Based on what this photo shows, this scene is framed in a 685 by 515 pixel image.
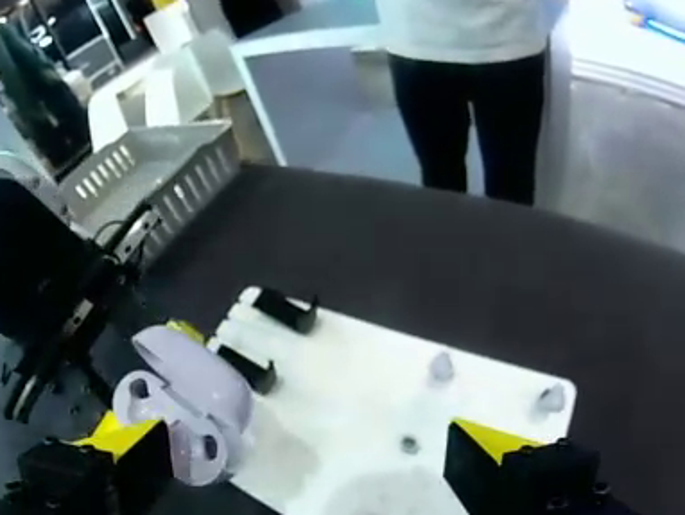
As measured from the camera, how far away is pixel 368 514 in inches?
7.84

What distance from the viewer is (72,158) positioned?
279.4cm

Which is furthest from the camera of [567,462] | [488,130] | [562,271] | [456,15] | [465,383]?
[488,130]

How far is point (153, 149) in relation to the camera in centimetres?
63.9

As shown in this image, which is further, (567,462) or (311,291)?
(311,291)

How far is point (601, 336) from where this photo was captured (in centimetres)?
24.0

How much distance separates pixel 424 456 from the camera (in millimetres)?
217

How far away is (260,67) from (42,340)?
1.56m

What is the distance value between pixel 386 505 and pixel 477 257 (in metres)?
0.22

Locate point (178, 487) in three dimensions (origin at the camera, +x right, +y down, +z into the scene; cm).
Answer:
(-12.8, 17.8, 23.7)

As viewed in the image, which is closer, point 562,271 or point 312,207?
point 562,271

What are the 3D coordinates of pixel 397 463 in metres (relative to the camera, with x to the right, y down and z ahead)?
(0.037, 0.132, 0.218)

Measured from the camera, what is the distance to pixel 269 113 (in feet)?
5.17

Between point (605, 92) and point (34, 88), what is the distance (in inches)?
170.96

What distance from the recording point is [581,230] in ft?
1.02

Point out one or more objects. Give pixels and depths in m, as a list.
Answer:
- case [194, 402]: 0.108 m

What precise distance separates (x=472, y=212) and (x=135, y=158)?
25.17 inches

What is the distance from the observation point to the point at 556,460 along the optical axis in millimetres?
62
